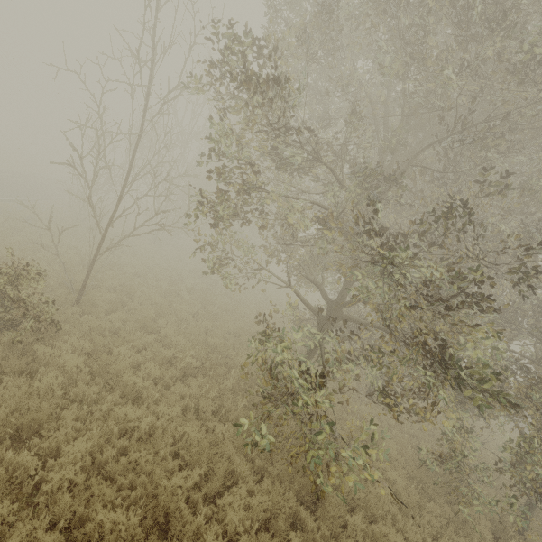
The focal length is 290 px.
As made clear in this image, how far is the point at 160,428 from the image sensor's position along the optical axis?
21.4 ft

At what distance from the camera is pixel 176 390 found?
8447 mm

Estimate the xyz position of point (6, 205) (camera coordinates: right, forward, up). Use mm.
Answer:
(-15507, 17204, 3888)

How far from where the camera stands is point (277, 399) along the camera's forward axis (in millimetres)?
6384

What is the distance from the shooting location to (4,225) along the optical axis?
48.3ft

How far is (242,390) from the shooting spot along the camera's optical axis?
9426 millimetres

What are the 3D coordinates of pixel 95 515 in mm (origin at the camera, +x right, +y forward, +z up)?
(-2664, 4516, -3702)

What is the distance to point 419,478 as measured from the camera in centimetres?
854

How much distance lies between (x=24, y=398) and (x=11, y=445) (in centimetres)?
81

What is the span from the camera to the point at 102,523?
4.63 metres

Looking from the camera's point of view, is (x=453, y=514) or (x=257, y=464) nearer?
(x=257, y=464)

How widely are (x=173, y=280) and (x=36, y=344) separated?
10370mm

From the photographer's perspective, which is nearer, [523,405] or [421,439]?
[523,405]

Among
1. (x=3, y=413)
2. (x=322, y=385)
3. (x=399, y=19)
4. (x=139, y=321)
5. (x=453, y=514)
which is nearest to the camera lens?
(x=322, y=385)

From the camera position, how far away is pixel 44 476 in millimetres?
5177

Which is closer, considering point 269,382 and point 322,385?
point 322,385

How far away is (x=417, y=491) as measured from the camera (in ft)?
27.7

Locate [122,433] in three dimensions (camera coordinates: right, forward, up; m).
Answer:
(-3.31, 6.58, -3.61)

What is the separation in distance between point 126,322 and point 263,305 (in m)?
11.2

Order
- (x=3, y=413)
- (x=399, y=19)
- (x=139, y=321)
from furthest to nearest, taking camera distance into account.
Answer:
(x=139, y=321), (x=399, y=19), (x=3, y=413)

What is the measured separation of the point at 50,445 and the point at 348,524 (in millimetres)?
6280

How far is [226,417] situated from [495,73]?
10.4m

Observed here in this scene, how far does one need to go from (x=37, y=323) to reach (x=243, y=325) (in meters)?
8.61
